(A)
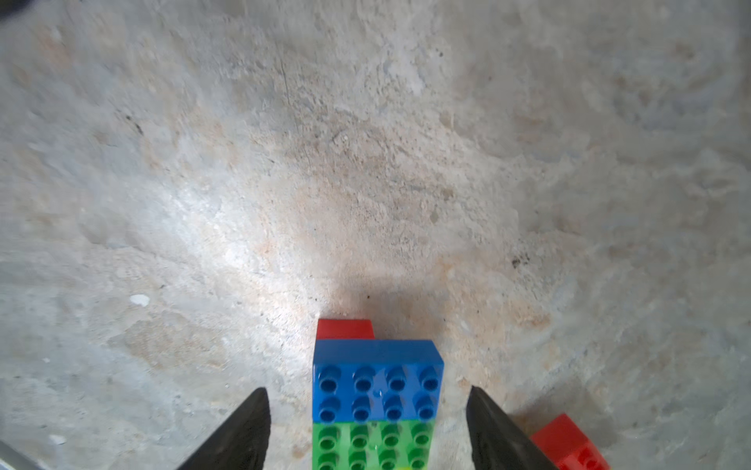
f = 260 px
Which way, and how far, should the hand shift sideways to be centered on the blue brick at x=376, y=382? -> It's 0.4 centimetres to the right.
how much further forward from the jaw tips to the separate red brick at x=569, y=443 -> Approx. 2.9 centimetres.
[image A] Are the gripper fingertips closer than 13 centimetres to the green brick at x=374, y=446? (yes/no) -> Yes.
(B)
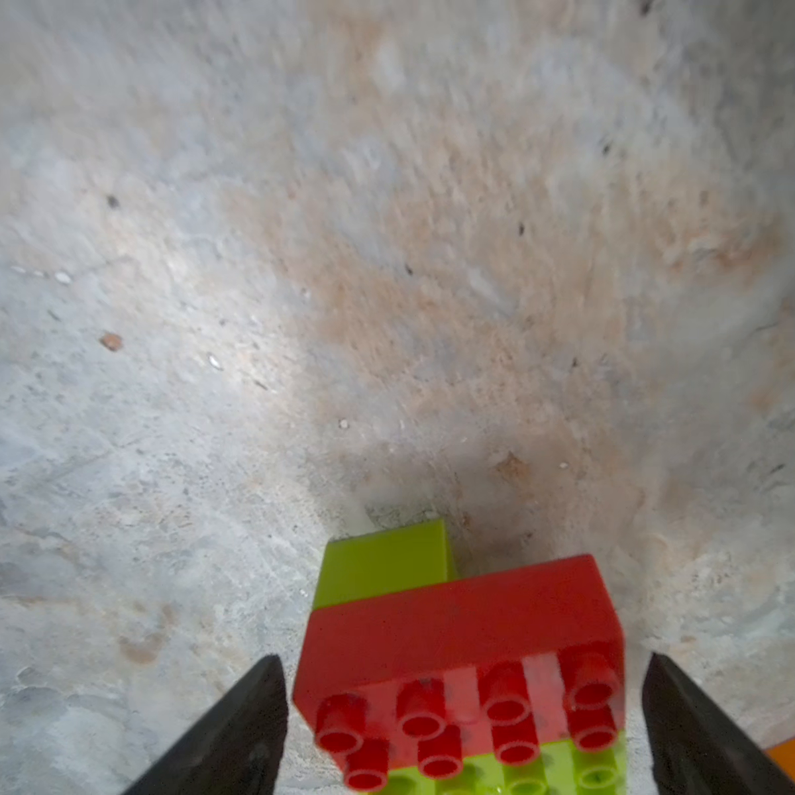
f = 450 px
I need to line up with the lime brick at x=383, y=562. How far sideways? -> 1.9 centimetres to the left or so.
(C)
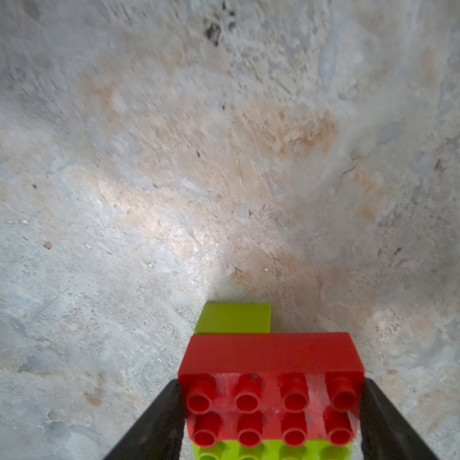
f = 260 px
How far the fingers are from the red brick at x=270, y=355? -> Looks like 1.6 centimetres.
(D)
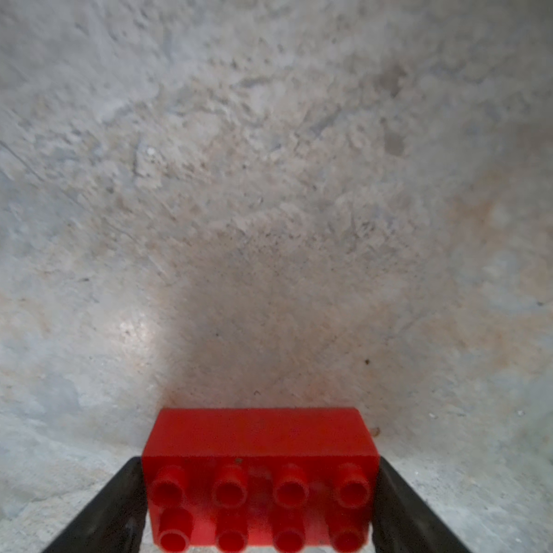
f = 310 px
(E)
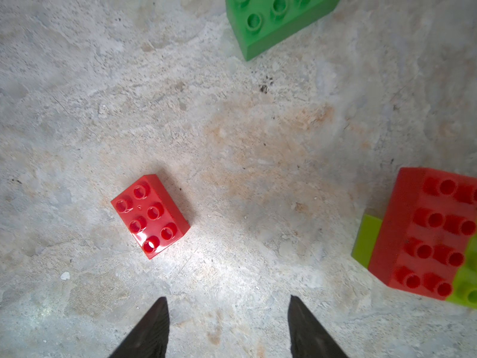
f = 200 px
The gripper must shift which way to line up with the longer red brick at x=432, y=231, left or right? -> Right, I think.
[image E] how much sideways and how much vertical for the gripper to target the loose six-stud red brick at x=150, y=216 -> The move is 5.3 centimetres to the left and 1.0 centimetres up.
